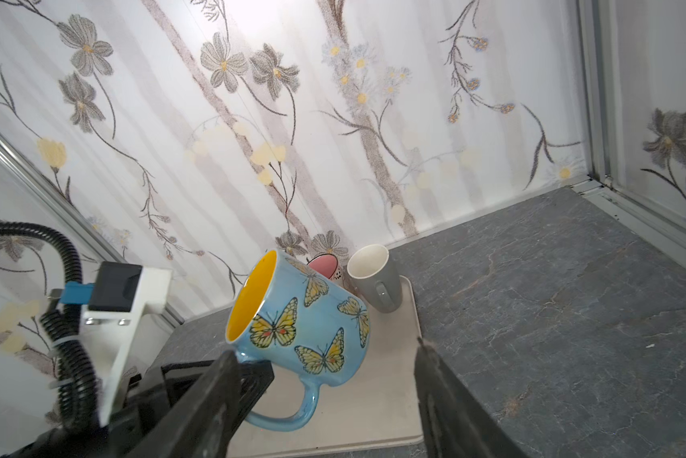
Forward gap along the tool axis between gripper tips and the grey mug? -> 27.3 cm
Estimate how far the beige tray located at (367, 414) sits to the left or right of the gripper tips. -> right by 6.2 cm
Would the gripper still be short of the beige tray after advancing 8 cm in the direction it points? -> yep
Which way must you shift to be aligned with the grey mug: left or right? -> right
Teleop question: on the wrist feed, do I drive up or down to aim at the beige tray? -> down
